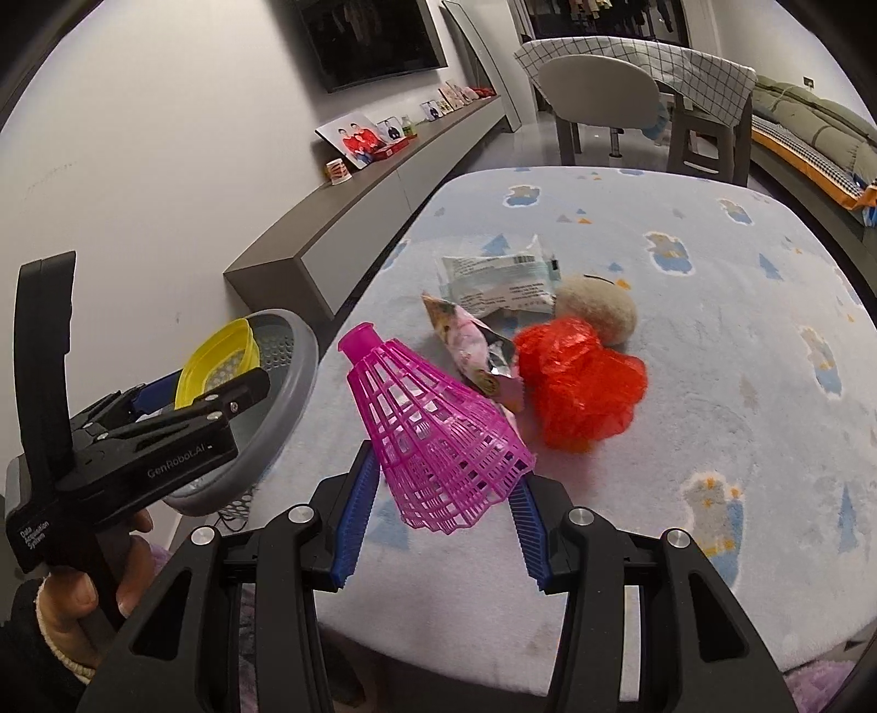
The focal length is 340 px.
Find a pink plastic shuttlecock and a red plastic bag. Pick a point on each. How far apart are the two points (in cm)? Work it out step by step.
Pink plastic shuttlecock: at (449, 451), depth ≈ 9.7 cm
Red plastic bag: at (586, 387), depth ≈ 15.0 cm
Offset across the image ≈ 6.9 cm
Depth offset = 15.0 - 9.7 = 5.3 cm
Distance = sqrt(offset across the image^2 + depth offset^2) = sqrt(6.9^2 + 5.3^2) = 8.7 cm
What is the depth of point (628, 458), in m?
0.187
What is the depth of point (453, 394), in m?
0.106
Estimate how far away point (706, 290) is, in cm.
24.9
